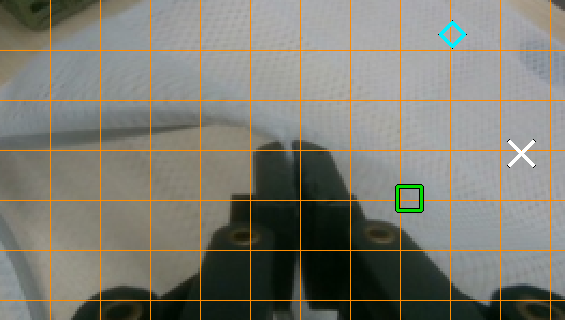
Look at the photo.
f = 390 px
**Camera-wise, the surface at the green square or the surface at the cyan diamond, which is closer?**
The surface at the green square.

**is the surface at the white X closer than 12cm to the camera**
No.

